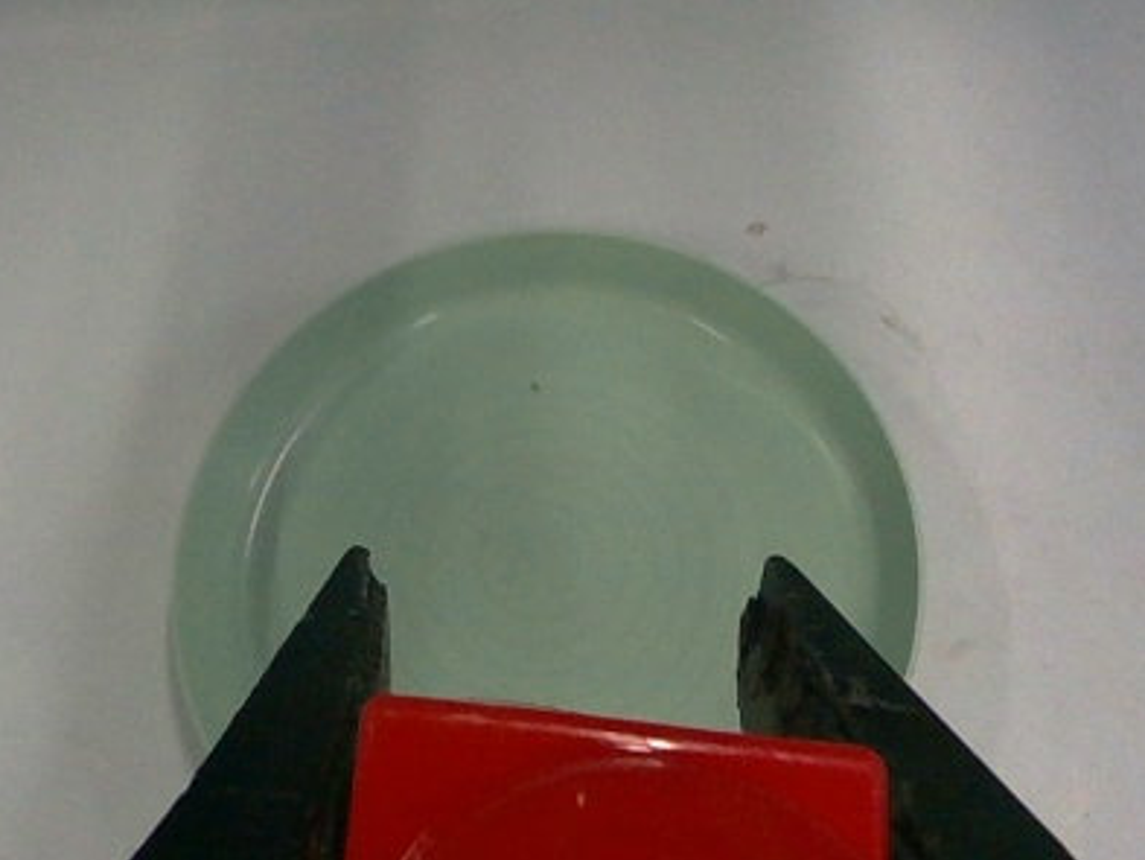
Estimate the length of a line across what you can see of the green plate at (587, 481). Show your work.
True size ~ 19.0 cm
Opposite edges: (186, 504), (899, 464)
Size in pixels = sqrt((899 - 186)**2 + (504 - 464)**2) = 714 px
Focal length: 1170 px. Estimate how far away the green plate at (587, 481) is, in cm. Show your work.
Distance = focal length * true size / size in pixels = 1170 * 19.0 / 714 = 31.1 cm
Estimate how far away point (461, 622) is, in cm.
29.7
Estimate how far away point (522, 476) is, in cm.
31.7
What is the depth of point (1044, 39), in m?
0.380
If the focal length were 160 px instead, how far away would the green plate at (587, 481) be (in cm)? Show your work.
Distance = focal length * true size / size in pixels = 160 * 19.0 / 714 = 4.3 cm
